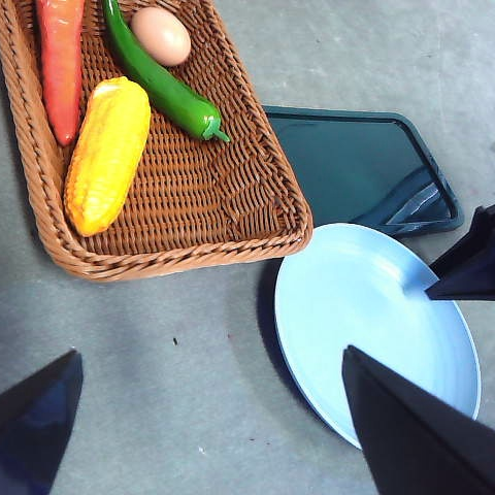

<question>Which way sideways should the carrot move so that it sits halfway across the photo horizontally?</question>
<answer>right</answer>
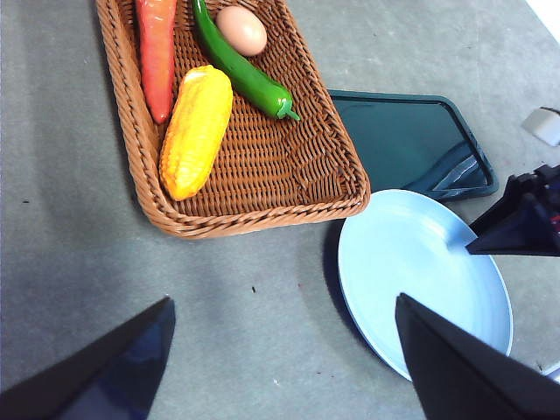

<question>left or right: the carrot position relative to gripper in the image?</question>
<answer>left</answer>
